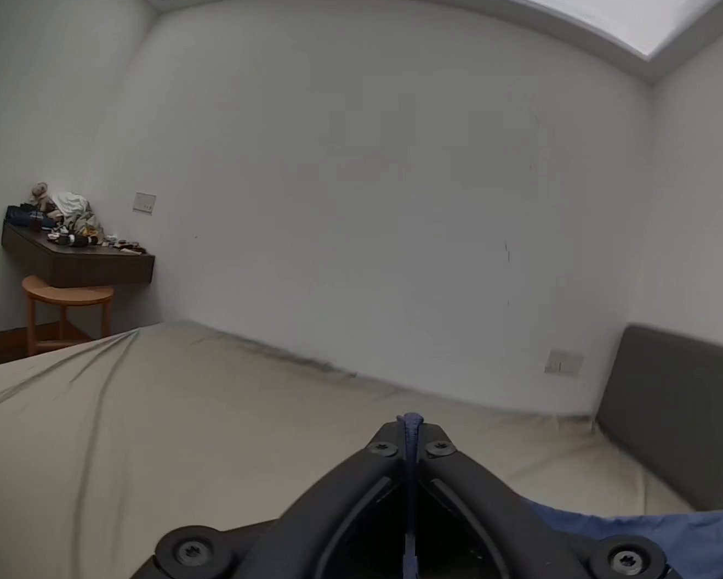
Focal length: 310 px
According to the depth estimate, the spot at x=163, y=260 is 139.3 centimeters from the camera.
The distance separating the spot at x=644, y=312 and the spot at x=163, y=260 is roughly 226.8 centimeters.
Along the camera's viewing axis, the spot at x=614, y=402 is 96.3 centimeters out.
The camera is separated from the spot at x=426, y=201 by 118.1 centimeters.
